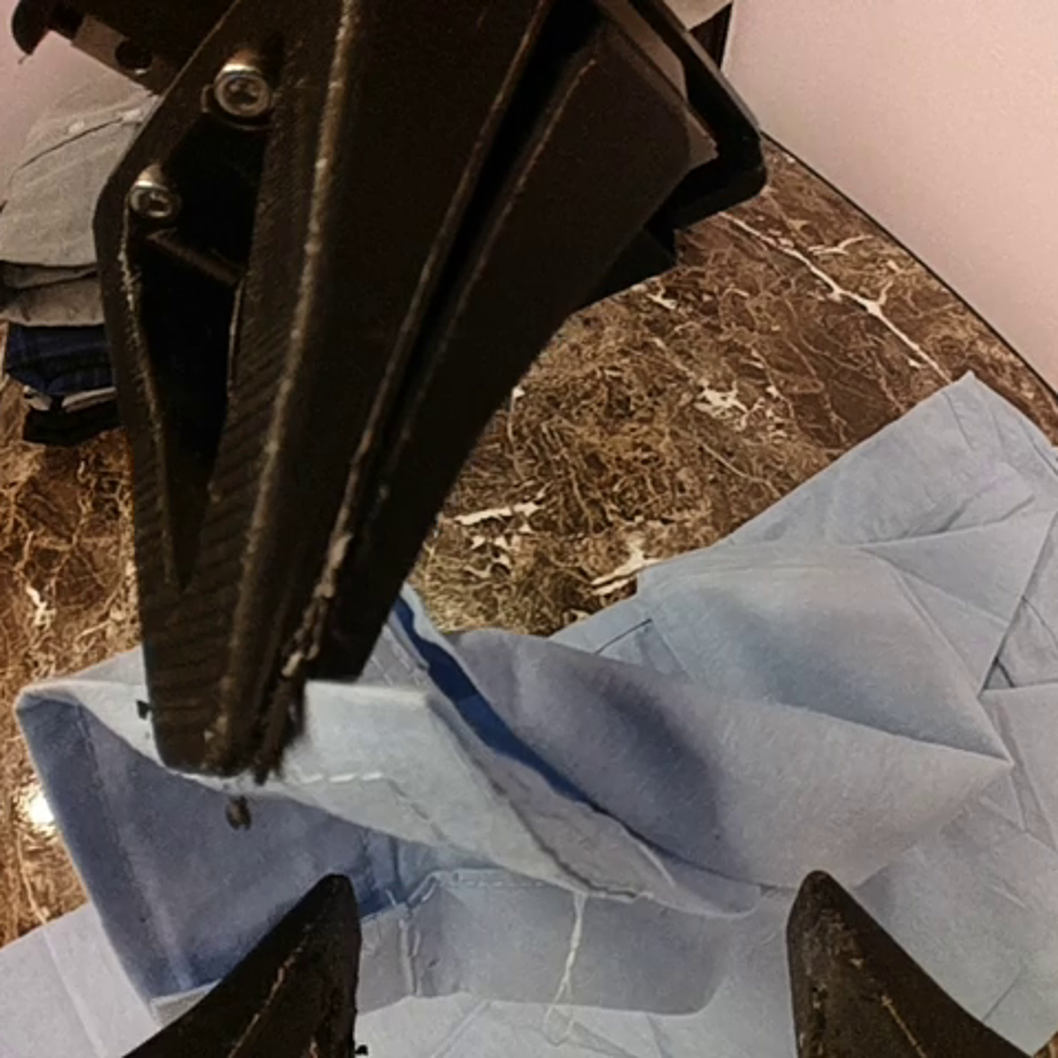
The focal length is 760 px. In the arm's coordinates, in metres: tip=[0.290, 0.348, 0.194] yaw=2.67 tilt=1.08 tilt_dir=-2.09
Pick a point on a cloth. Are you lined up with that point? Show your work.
Cloth: at (42, 258)
Spot straight below the gripper: (532, 971)
Offset right in the image ≈ -0.256 m
Offset up in the image ≈ 0.269 m
Image right, in the arm's axes = (cos(yaw), sin(yaw)) = (cos(2.67), sin(2.67)) = (-0.891, 0.454)
Image up, in the arm's axes = (-sin(yaw), cos(yaw)) = (-0.454, -0.891)
Move = offset right · image right + offset up · image up = -0.256 · (-0.891, 0.454) + 0.269 · (-0.454, -0.891) = (0.106, -0.356) m
New position = tip + move = (0.290, 0.348) + (0.106, -0.356) = (0.396, -0.008) m
Length of the move = √(0.106² + (-0.356)²) = 0.371 m
Lined up (within 0.02 m)? 0.371 ≥ 0.02, so no
